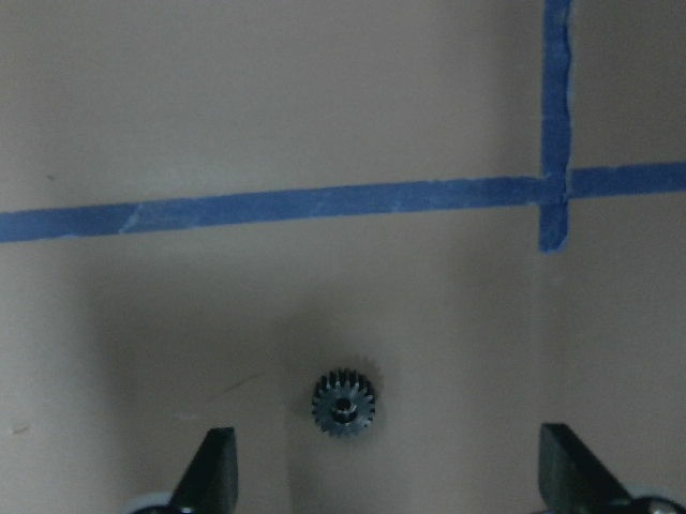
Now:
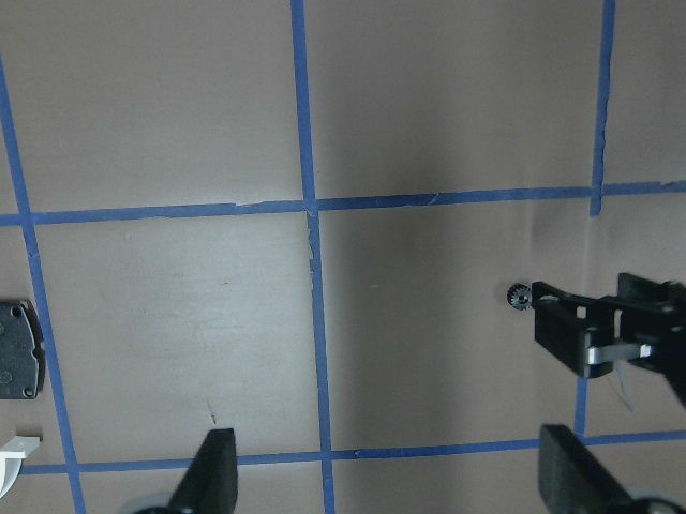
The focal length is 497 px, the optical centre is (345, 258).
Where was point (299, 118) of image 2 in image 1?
out of view
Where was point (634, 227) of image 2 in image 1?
[652, 276]
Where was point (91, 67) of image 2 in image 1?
out of view
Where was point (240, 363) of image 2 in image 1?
out of view
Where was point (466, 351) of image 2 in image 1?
out of view
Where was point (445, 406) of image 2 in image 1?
out of view
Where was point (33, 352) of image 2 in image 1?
out of view
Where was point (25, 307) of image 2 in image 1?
out of view
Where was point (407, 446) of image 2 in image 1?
out of view
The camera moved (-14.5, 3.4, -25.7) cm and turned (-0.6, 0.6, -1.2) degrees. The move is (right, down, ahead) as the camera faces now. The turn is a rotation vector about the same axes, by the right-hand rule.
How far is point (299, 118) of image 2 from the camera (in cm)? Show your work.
Same point in image 1: out of view, so can't triangulate
Depth: about 40.4 cm
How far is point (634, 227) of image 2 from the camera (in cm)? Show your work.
Same point in image 1: (652, 276)
Lens distortion: small
With the camera's turn undone = (652, 276) rotated by (0.6, -0.6, 1.2) degrees = (644, 277)
Parallax in y = 277 - 227 = 50 px
Pixels from centre = 277 - 258 = 19 px
Depth = (focal length * move down - pixels from centre * move ahead) / parallax = (497 * 3.4 - 19 * (-25.7)) / 50 = (1689.8 - (-488.3)) / 50 = 2178.1 / 50 = 43.6 cm
